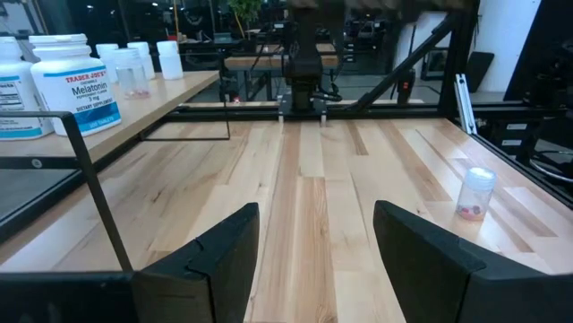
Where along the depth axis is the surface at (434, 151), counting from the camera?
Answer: 56.3 cm or so.
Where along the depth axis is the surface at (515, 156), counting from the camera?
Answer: 74.8 cm or so.
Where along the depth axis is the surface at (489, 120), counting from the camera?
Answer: 70.8 cm or so.
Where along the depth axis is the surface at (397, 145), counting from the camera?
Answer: 59.1 cm or so.
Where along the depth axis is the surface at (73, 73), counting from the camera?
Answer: 24.4 cm or so.
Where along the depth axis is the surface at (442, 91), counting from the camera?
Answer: 71.5 cm or so.
